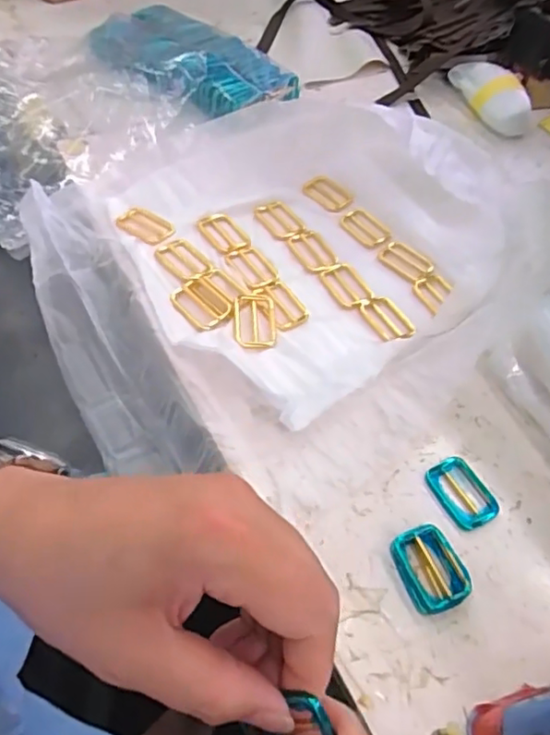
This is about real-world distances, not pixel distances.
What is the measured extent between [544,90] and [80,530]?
2.242 feet

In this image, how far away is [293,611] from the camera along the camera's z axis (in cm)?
21.1

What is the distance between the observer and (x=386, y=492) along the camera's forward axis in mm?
367

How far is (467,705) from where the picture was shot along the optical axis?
11.77 inches

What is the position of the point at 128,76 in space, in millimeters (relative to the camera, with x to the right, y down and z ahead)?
(-138, -276, 548)

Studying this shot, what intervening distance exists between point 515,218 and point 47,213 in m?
0.415

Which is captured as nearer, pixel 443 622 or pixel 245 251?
pixel 443 622

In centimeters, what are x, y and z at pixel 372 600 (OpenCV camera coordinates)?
(5.4, 12.8, 32.7)

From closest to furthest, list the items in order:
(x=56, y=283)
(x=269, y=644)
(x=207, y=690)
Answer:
(x=207, y=690) → (x=269, y=644) → (x=56, y=283)

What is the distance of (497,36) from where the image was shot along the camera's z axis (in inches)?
26.09

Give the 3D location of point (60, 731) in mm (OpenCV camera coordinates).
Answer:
(-121, 206, 344)

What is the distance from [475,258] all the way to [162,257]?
252mm

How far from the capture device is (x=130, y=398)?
0.437 meters

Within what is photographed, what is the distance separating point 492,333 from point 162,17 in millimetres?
532

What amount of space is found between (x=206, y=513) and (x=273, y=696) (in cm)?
8.0

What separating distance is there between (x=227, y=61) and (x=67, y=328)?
1.114 feet

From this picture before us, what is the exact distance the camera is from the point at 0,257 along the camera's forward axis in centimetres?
169.4

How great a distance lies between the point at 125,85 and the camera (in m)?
0.543

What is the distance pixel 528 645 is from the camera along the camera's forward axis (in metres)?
0.318

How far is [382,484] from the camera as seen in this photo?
369 mm

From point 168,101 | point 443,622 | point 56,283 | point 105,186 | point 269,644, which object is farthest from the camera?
point 168,101

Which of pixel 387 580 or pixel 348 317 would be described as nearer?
pixel 387 580

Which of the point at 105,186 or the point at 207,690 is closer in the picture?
the point at 207,690
